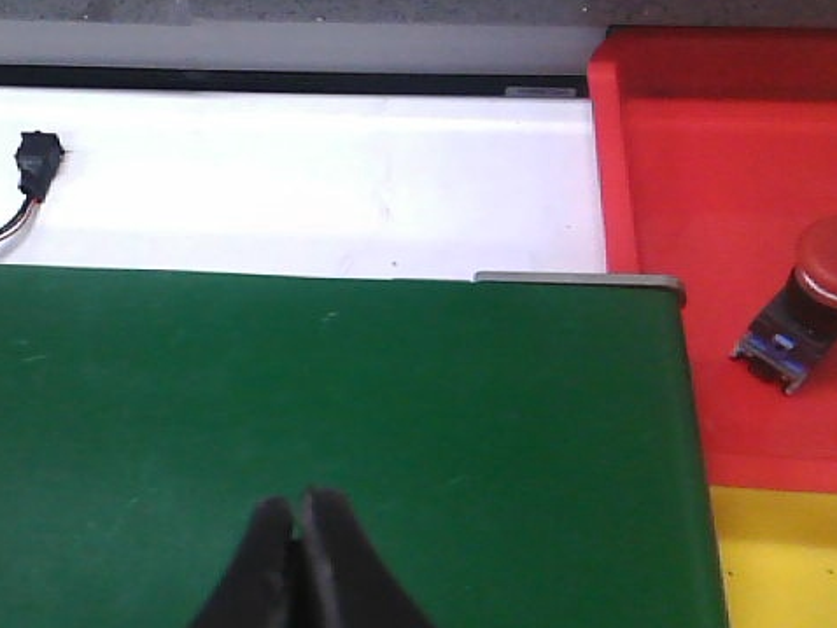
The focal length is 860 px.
### How far away from the fingertips is the red tray at <727, 128>?
421 mm

### How far away from the fingertips is the red button at <829, 242>?
289 mm

### How far away from the fingertips is the small black connector at <39, 156>?
399 mm

